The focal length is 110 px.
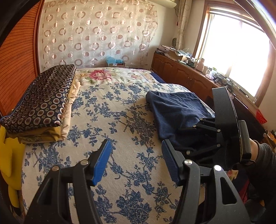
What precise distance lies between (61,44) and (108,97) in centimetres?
190.6

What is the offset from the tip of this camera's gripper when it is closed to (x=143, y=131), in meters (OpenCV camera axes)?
(0.015, 0.005, 0.119)

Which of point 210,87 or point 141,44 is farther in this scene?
point 141,44

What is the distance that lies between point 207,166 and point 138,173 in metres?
0.125

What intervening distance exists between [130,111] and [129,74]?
109.3 centimetres

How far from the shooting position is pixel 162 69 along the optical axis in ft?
6.371

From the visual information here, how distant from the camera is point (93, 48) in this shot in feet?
5.033

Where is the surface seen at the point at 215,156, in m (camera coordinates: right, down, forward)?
(0.140, 0.075, 0.141)

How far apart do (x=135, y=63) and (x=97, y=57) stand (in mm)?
799

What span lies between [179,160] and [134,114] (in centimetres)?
22.3

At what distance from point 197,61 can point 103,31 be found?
173.8 centimetres

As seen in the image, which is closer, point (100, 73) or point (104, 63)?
point (100, 73)

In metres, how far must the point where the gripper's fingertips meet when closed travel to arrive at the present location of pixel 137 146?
0.089

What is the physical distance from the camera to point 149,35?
5.576ft

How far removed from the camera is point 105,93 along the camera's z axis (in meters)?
0.345

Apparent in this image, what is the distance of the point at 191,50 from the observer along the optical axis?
1599mm

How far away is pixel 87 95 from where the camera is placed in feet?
1.059

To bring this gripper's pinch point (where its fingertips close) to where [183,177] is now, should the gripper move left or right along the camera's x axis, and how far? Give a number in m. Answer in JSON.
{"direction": "right", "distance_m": 0.033}

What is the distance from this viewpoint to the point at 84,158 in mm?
167

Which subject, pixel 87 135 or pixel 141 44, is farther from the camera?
pixel 141 44

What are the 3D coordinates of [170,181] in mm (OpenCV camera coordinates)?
(62, 125, 161)

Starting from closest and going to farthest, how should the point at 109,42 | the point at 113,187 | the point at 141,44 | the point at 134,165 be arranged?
the point at 113,187
the point at 134,165
the point at 109,42
the point at 141,44

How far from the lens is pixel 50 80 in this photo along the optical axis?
8.88 inches

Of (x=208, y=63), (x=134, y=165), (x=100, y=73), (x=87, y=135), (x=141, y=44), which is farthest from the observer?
(x=141, y=44)

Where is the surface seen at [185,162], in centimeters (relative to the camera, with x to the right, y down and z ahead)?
(3.8, 3.7, 7.0)

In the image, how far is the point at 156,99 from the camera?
12.87 inches

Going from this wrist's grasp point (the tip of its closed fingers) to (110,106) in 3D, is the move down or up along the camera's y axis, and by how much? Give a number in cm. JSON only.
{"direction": "up", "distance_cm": 5.7}
